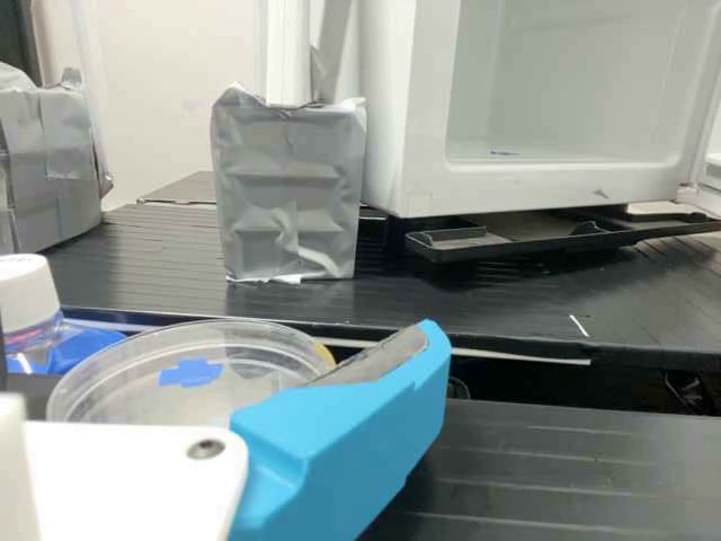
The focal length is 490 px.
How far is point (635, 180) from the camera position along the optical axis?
17.11 inches

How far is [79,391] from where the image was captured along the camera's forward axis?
0.172 metres

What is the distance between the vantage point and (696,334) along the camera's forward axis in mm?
270

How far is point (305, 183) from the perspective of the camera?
1.021 feet

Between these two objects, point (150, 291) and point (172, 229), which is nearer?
point (150, 291)

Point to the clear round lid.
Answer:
(125, 374)

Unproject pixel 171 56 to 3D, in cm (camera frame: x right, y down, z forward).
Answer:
(-40.2, -44.4, 103.1)

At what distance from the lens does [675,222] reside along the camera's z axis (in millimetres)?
457

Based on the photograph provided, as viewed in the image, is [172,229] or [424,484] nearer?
[424,484]

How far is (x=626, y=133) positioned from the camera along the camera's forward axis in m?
0.486

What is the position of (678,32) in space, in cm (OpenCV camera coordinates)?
(27.7, -21.1, 43.9)

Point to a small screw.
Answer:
(204, 449)

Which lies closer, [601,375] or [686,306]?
[601,375]

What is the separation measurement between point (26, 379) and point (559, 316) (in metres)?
0.264

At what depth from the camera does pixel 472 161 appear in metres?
0.373

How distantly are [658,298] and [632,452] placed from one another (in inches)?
7.14

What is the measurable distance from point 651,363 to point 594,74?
1.223 ft

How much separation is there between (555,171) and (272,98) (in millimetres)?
226

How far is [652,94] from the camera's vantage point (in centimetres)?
46.3
